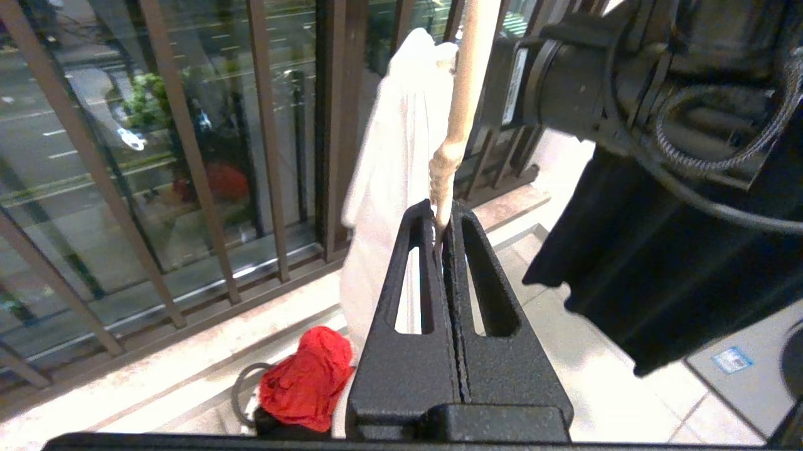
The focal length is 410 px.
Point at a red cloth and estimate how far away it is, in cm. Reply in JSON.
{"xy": [302, 386], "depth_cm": 86.5}
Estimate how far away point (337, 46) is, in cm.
70.4
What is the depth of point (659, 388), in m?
1.43
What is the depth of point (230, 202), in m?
0.84
